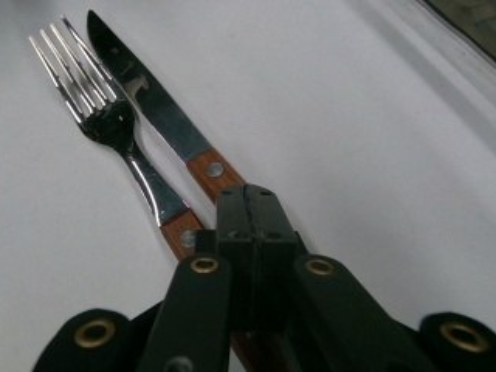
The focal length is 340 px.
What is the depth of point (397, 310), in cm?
10.5
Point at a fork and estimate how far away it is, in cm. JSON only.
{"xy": [106, 115], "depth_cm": 14.4}
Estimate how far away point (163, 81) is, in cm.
15.5
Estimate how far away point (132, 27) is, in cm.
17.4
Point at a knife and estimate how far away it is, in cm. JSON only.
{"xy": [214, 174], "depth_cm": 10.8}
